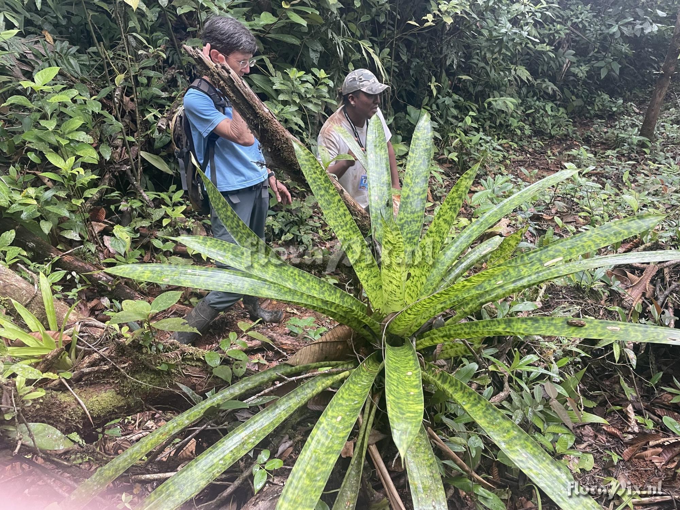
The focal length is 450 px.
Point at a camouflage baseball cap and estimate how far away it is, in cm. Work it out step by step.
Location: (362, 82)
Opposite edges: (343, 81), (388, 85)
Span in the image = √((388 − 343)² + (85 − 81)²) = 45 px
Physical span ≈ 26.3 cm
Distance = focal length × physical span ÷ span in the image = 450 × 26.3 ÷ 45 = 263.0 cm
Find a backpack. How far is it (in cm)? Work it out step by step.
Location: (190, 150)
Opposite edges: (193, 208), (200, 78)
Span in the image = √((200 − 193)² + (208 − 78)²) = 130 px
Physical span ≈ 66.2 cm
Distance = focal length × physical span ÷ span in the image = 450 × 66.2 ÷ 130 = 229.2 cm
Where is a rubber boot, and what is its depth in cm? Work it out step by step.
Location: (196, 322)
Opposite edges: (179, 341), (210, 306)
Span in the image = √((210 − 179)² + (341 − 306)²) = 47 px
Physical span ≈ 24.0 cm
Distance = focal length × physical span ÷ span in the image = 450 × 24.0 ÷ 47 = 229.8 cm
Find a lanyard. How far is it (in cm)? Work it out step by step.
Location: (353, 127)
Opposite edges: (342, 106), (362, 148)
Span in the image = √((362 − 342)² + (148 − 106)²) = 47 px
Physical span ≈ 27.1 cm
Distance = focal length × physical span ÷ span in the image = 450 × 27.1 ÷ 47 = 259.5 cm
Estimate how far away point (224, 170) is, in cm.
229.2
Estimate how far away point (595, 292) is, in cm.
194.4
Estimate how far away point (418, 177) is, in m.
1.531
